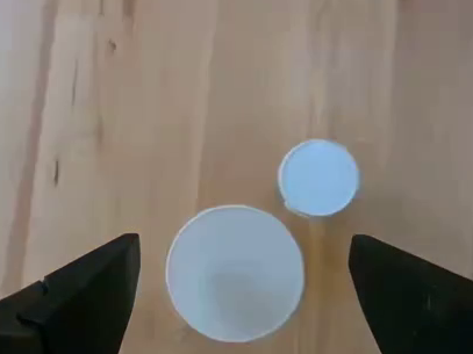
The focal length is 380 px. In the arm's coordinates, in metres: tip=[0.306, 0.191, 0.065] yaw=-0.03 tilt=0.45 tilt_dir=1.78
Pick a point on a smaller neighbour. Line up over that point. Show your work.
Smaller neighbour: pixel (320, 178)
Where the gripper would land: (254, 249)
Error right in the image: about 0.022 m
Error up in the image: about 0.024 m
Image right, in the arm's axes = (cos(yaw), sin(yaw)) = (cos(-0.03), sin(-0.03)) = (1.000, -0.030)
Image up, in the arm's axes = (-sin(yaw), cos(yaw)) = (0.030, 1.000)
Move = error right * image right + error up * image up = 0.022 * (1.000, -0.030) + 0.024 * (0.030, 1.000) = (0.023, 0.023) m
Target = tip + move = (0.306, 0.191) + (0.023, 0.023) = (0.329, 0.214) m
Distance to move = sqrt(0.023^2 + 0.023^2) = 0.033 m
Lined up to begin with (within 0.02 m)? 0.033 >= 0.02, so no
